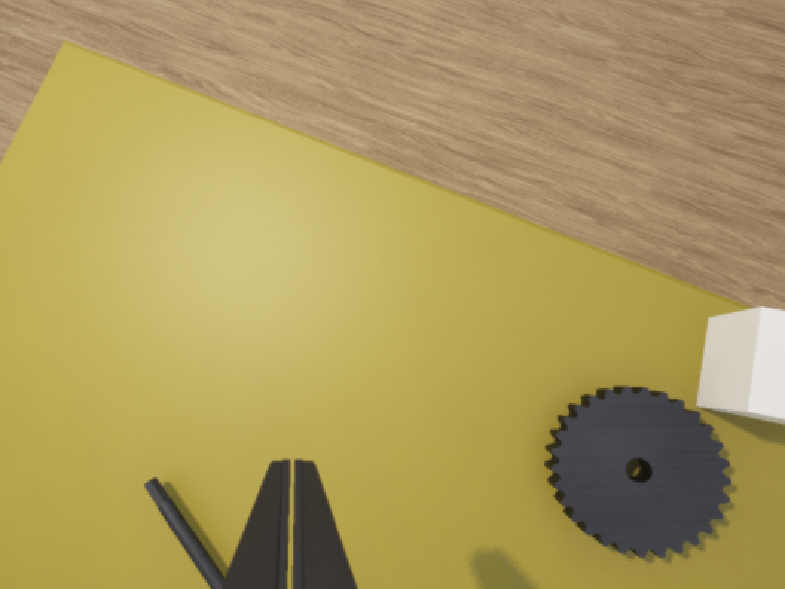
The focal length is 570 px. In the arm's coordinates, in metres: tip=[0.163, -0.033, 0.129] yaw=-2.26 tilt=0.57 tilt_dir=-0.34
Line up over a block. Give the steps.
Block: pixel (747, 365)
Where the gripper would land: (350, 426)
Gap right in the picture: about 0.121 m
Gap up in the picture: about 0.025 m
Picture right, in the arm's axes = (cos(yaw), sin(yaw)) = (cos(-2.26), sin(-2.26)) = (-0.636, -0.772)
Picture up, in the arm's axes = (-sin(yaw), cos(yaw)) = (0.772, -0.636)
Move = gap right * picture right + gap up * picture up = 0.121 * (-0.636, -0.772) + 0.025 * (0.772, -0.636) = (-0.058, -0.109) m
Target = tip + move = (0.163, -0.033) + (-0.058, -0.109) = (0.105, -0.142) m
Distance to move = sqrt((-0.058)^2 + (-0.109)^2) = 0.123 m
Lined up already (within 0.02 m)? 0.123 >= 0.02, so no
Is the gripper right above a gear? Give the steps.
Gear: pixel (662, 479)
Where the gripper would land: (350, 426)
Gap right in the picture: about 0.102 m
Gap up in the picture: about -0.012 m
Picture right, in the arm's axes = (cos(yaw), sin(yaw)) = (cos(-2.26), sin(-2.26)) = (-0.636, -0.772)
Picture up, in the arm's axes = (-sin(yaw), cos(yaw)) = (0.772, -0.636)
Move = gap right * picture right + gap up * picture up = 0.102 * (-0.636, -0.772) + (-0.012) * (0.772, -0.636) = (-0.074, -0.071) m
Target = tip + move = (0.163, -0.033) + (-0.074, -0.071) = (0.089, -0.104) m
Distance to move = sqrt((-0.074)^2 + (-0.071)^2) = 0.103 m
Lined up (within 0.02 m)? 0.103 >= 0.02, so no
